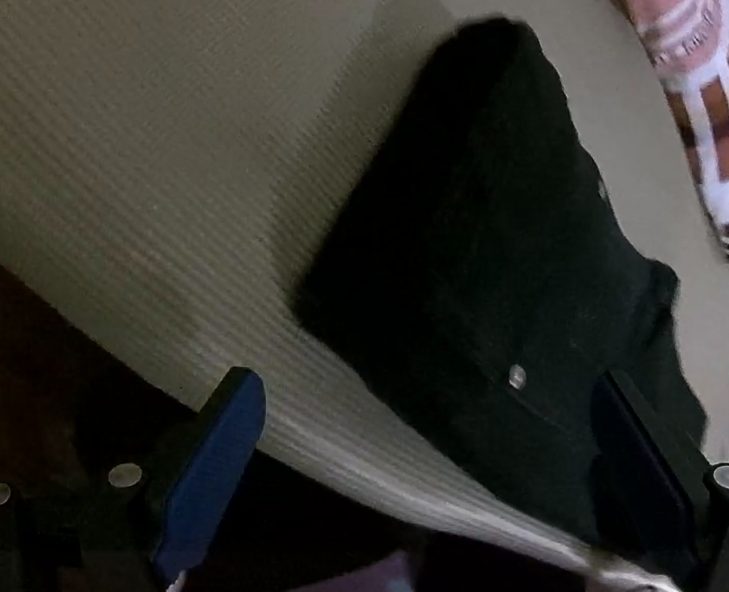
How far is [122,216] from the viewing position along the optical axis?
0.124 m

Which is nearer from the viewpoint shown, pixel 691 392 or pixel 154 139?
pixel 154 139

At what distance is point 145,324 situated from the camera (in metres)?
0.130

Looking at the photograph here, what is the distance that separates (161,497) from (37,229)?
7.9cm

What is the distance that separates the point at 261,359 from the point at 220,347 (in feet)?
0.048

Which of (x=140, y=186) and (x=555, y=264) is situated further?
(x=555, y=264)

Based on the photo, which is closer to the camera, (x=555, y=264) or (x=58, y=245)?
(x=58, y=245)

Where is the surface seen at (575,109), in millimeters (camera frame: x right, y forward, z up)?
(151, 314, 133)

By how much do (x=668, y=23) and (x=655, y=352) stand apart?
33.8 centimetres

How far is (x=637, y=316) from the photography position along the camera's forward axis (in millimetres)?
328

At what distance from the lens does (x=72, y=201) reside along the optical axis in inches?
4.49

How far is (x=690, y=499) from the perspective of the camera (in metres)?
0.063

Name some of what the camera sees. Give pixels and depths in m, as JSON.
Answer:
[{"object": "bed", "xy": [119, 2], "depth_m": 0.117}, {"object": "black pants", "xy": [505, 275], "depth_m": 0.183}]

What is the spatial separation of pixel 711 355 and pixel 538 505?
1.826 feet

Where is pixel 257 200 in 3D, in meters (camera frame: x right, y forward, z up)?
(-0.034, 0.153, 0.030)

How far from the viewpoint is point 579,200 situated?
0.704 ft

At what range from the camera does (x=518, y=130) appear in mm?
172

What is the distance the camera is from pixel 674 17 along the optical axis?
37.5cm
